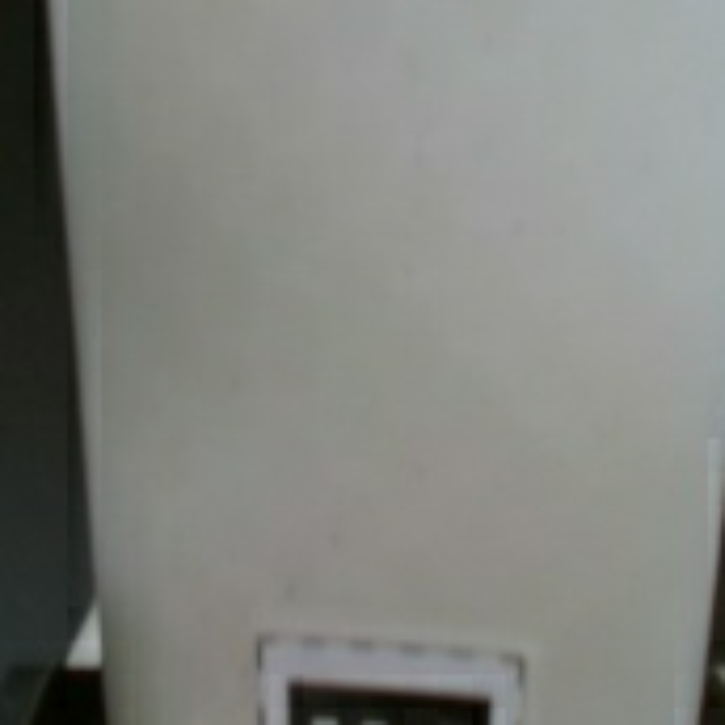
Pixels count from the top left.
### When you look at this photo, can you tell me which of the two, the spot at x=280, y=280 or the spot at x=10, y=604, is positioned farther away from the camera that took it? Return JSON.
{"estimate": "spot at x=10, y=604"}

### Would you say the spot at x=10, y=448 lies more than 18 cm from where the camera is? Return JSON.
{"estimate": true}

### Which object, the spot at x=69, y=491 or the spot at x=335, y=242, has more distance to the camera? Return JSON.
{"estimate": "spot at x=69, y=491"}

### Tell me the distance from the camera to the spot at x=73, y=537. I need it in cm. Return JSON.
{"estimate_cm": 27.6}

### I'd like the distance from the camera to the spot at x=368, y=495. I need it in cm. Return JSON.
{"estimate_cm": 6.6}

